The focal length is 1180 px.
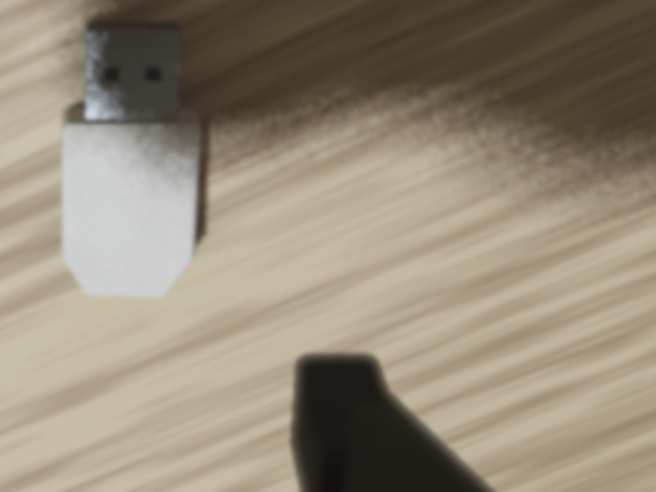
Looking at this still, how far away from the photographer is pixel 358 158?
0.538ft

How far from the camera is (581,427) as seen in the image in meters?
0.190

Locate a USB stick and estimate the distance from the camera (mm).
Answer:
[130,163], 151 mm

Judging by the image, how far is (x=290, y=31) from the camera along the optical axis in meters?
0.155

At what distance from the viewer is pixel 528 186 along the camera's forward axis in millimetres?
170

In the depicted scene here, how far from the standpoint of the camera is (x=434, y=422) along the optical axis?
0.606 feet

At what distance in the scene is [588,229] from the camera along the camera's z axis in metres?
0.175

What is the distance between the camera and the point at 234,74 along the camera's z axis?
6.12 inches
